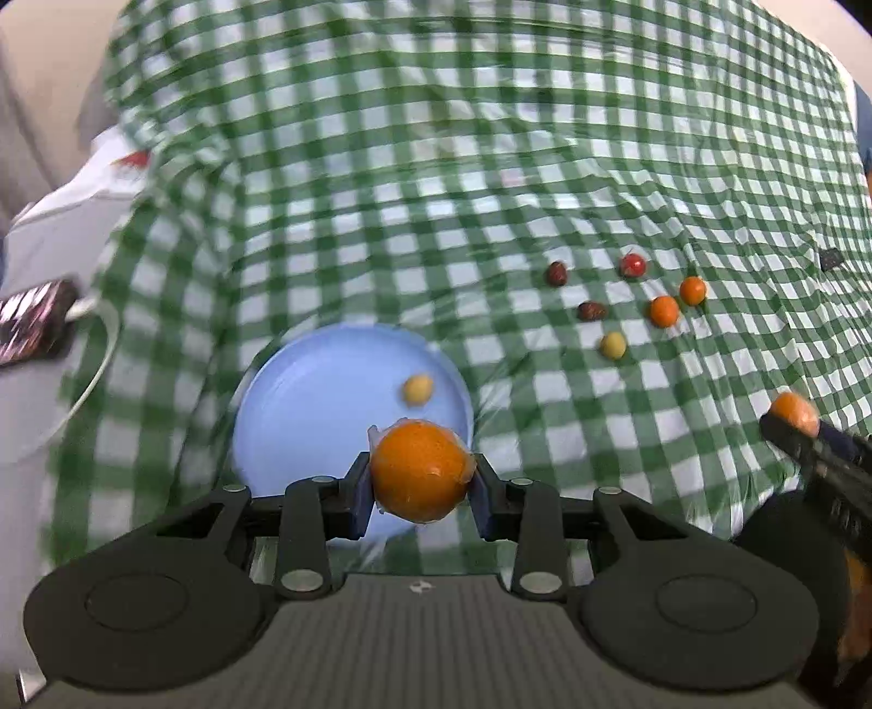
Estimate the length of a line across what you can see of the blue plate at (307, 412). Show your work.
Actual size ≈ 20.1 cm
Edge pixels: (235, 427), (458, 372)
Apparent size = sqrt((458 - 235)^2 + (427 - 372)^2) = 230 px
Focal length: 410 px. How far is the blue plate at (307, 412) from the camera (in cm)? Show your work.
Distance = focal length * actual size / apparent size = 410 * 20.1 / 230 = 35.8 cm
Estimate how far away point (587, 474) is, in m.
0.325
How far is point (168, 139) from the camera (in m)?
0.357
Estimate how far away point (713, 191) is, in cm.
54.3
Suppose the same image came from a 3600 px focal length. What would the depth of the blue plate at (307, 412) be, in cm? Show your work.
Distance = focal length * actual size / apparent size = 3600 * 20.1 / 230 = 314.6 cm
